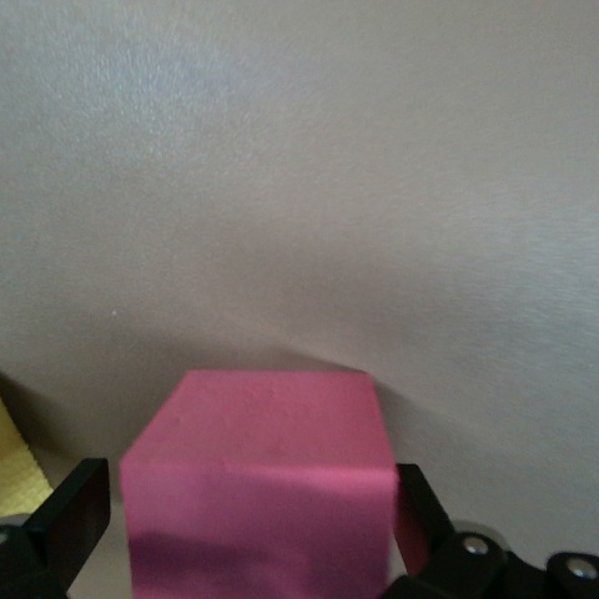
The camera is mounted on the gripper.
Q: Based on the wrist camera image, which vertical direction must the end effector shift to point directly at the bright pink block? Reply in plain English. In the picture, up.
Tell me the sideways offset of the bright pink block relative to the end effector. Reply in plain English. 0.6 cm right, more or less.
